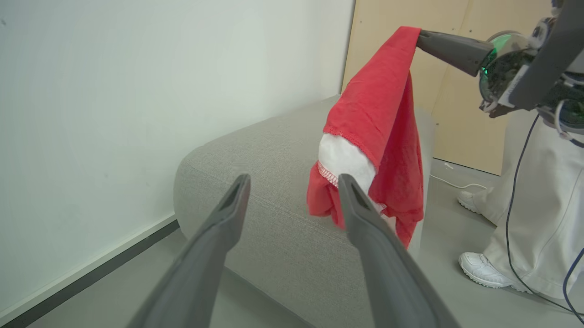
(1) Which lies at the greater depth: point column 380, row 75 or the wooden panel at column 456, row 91?
1) the wooden panel at column 456, row 91 2) point column 380, row 75
Solution: 1)
(2) What is the depth value of point column 467, row 274?
1) 41.8 cm 2) 69.0 cm 3) 113.7 cm
Solution: 2)
(3) How far apart are point column 493, row 294 and the wooden panel at column 456, row 91 in real space, point to point?
1) 268.9 cm 2) 175.7 cm 3) 114.8 cm
Solution: 3)
